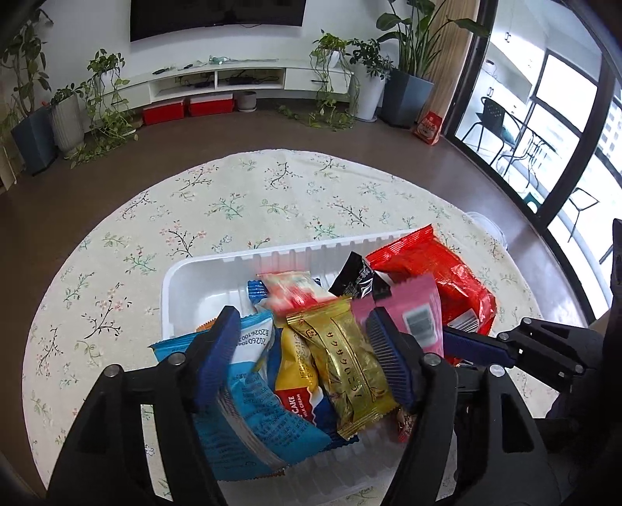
[request] Which one is closer to the lens, the point at x=404, y=294 or the point at x=381, y=127, in this image?
[reply] The point at x=404, y=294
[request] Find the depth of the point at x=369, y=106.
[reply] Around 1.91 m
[request] Does the gap between the lens and the point at x=470, y=121 exceed 4 m?
[reply] No
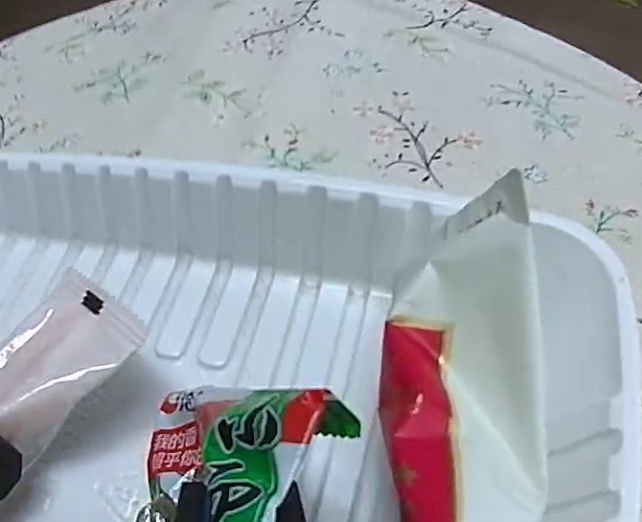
[request] Which one is closer to the lens, the point at x=428, y=79 or the point at x=604, y=453, in this image?
[reply] The point at x=604, y=453
[request] Find the depth of the point at x=618, y=192.
[reply] Around 0.22 m
[request] Does the gap between the lens and the point at x=158, y=377 exceed 0.1 m?
[reply] Yes
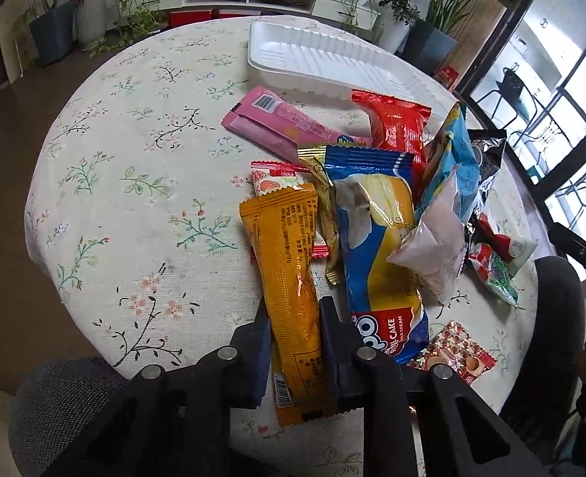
[request] Which one is closer to the lens, the point at x=222, y=248 or the point at x=398, y=256, in this image?
[reply] The point at x=398, y=256
[request] Find the depth of the point at x=160, y=334.
[reply] Around 0.11 m
[request] Does the gap between the lens and the point at x=123, y=261 exceed 0.25 m?
[reply] No
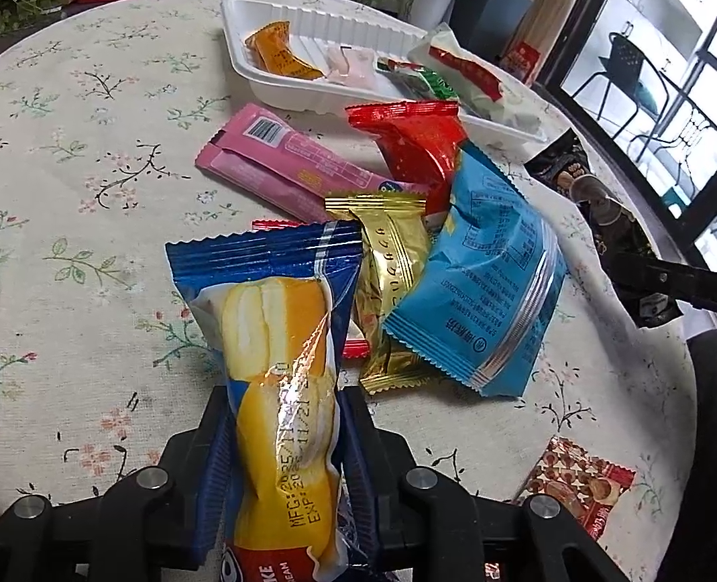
[request] Which one is closer to the lens, the point at x=37, y=403 or the point at x=426, y=245, in this image?
[reply] The point at x=37, y=403
[request] Find the depth of the point at x=64, y=21.
[reply] Around 0.28 m
[request] Does the gap between the lens and the point at x=129, y=271 exceed 0.33 m?
[reply] No
